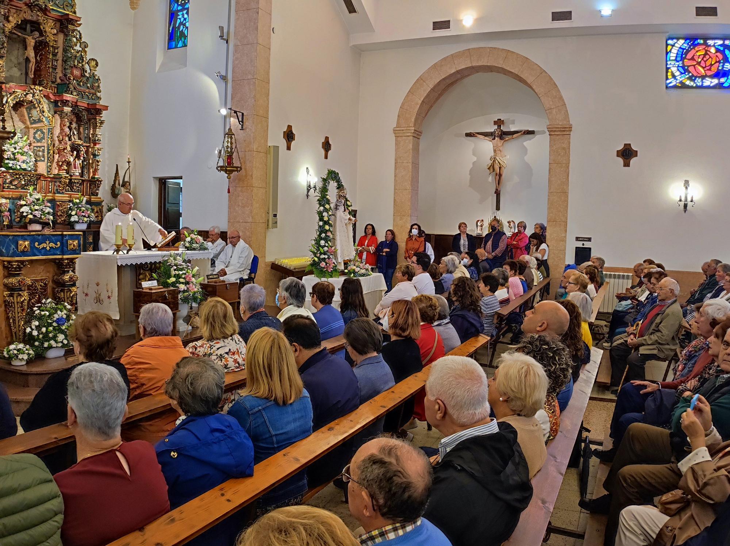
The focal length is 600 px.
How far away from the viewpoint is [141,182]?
37.0 ft

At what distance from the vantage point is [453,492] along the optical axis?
6.21 feet

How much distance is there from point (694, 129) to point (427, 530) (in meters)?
10.7

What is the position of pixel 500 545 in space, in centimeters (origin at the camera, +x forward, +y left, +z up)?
(207, -47, -95)

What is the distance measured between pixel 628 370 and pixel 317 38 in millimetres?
7742

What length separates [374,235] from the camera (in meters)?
12.1

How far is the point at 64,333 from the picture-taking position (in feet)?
17.8

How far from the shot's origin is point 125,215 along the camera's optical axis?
7305 millimetres

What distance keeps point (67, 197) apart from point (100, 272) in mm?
4723

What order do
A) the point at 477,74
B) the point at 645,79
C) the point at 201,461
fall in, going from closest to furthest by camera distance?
the point at 201,461 < the point at 645,79 < the point at 477,74

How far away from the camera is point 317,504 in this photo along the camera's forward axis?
11.3 feet

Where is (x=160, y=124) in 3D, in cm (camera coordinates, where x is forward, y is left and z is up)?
(1098, 376, 273)

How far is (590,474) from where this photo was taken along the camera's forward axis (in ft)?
13.0

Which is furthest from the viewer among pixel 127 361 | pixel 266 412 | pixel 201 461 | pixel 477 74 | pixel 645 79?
pixel 477 74

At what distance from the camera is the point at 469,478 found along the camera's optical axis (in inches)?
76.0

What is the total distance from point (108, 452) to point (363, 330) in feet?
5.67

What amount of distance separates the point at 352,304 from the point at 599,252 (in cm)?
719

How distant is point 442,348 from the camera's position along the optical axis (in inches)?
173

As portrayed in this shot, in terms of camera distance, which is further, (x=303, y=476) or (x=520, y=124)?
(x=520, y=124)

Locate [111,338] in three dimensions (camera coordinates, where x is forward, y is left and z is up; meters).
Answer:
(3.02, 1.28, -0.33)

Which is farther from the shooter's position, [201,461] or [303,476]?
[303,476]

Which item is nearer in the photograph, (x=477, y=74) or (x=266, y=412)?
(x=266, y=412)

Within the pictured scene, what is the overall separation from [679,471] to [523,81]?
9.77 meters
